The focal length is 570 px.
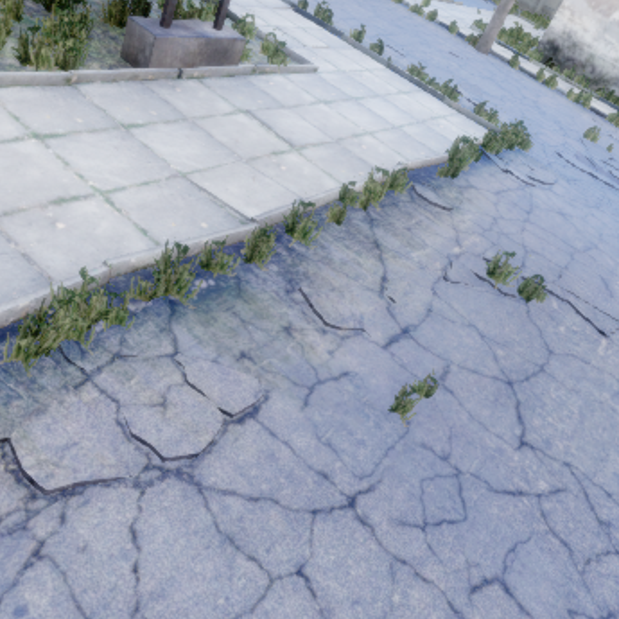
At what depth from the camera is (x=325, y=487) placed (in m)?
4.00

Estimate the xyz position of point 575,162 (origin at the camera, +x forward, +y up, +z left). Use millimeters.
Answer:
(12173, 3317, -5961)

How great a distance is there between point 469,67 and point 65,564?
54.3ft

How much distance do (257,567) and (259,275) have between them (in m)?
2.58

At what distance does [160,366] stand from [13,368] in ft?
2.98

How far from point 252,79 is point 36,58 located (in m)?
3.33

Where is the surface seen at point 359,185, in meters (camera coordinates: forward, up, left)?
(7.18, 1.61, -0.65)

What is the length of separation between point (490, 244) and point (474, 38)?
1465cm

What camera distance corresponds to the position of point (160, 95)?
24.0 feet

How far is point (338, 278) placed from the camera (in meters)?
5.76

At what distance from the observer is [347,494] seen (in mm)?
4019

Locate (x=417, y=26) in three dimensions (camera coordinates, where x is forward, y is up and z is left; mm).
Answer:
(18027, 9577, -3630)

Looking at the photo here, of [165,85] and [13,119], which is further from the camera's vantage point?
[165,85]

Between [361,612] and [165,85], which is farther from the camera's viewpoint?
[165,85]

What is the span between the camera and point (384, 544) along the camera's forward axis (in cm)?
385

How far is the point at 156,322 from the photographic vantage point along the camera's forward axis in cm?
445

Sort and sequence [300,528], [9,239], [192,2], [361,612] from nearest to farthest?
[361,612] < [300,528] < [9,239] < [192,2]

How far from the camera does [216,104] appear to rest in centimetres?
773

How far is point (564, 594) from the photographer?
4.05 metres

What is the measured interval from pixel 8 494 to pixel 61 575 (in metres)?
0.53

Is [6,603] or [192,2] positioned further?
[192,2]

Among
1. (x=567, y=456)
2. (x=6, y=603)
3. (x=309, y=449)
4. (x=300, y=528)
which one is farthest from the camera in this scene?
(x=567, y=456)

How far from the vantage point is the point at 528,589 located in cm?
399
